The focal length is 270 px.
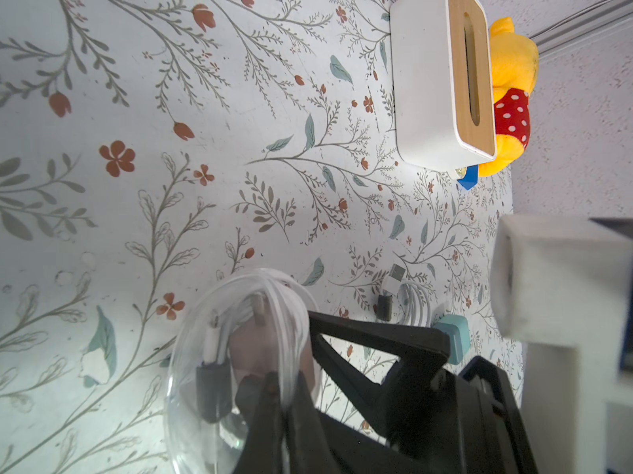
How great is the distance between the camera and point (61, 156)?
10.8 cm

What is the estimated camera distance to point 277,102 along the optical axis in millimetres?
190

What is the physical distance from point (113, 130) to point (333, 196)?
0.503 ft

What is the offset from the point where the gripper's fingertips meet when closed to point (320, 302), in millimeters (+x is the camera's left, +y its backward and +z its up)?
(-11, -111, 2)

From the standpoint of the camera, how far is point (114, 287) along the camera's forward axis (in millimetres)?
120

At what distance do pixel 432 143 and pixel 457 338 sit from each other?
21.6cm

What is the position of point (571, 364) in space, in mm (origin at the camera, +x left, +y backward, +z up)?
(-73, -85, -34)

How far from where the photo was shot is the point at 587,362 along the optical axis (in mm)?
80

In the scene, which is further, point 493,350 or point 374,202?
point 493,350

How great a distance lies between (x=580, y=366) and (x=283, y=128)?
0.600 feet

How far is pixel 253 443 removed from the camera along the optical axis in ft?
0.21

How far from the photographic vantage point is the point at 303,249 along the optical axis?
0.20 metres

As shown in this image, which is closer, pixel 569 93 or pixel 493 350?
pixel 493 350

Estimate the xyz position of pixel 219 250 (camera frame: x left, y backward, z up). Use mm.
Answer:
(59, -155, -8)

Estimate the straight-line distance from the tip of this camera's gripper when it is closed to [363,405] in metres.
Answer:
0.07

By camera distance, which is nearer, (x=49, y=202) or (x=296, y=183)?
(x=49, y=202)

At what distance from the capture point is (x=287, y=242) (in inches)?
7.43

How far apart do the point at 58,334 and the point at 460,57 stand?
0.39 metres

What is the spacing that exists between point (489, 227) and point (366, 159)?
0.32 meters

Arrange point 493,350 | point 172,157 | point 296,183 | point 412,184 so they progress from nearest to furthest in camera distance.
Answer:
point 172,157
point 296,183
point 412,184
point 493,350

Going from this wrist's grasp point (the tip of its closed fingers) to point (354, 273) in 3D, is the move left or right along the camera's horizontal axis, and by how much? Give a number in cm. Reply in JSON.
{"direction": "right", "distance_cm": 4.1}

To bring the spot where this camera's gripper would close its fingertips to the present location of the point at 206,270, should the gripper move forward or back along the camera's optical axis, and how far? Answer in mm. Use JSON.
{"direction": "forward", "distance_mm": 54}

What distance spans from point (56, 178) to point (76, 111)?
1.23 inches

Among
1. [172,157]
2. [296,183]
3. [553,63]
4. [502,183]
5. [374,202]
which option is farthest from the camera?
[553,63]

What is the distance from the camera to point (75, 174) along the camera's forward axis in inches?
4.39

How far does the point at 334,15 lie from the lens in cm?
23.8

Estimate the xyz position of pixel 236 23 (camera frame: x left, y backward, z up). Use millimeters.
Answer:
(54, -171, 134)
